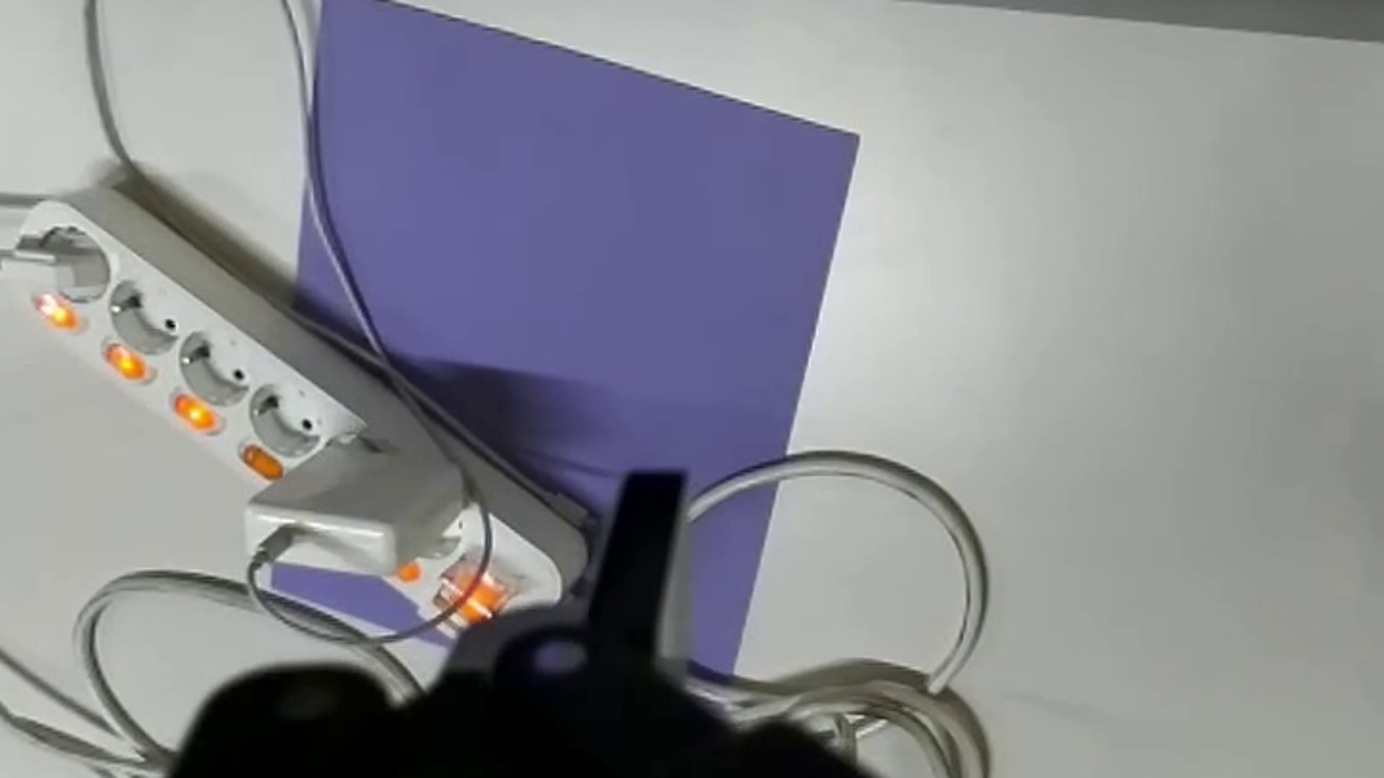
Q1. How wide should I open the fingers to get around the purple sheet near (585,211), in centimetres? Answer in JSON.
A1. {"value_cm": 24.1}

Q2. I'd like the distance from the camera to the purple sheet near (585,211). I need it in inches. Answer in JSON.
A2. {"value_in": 25.6}

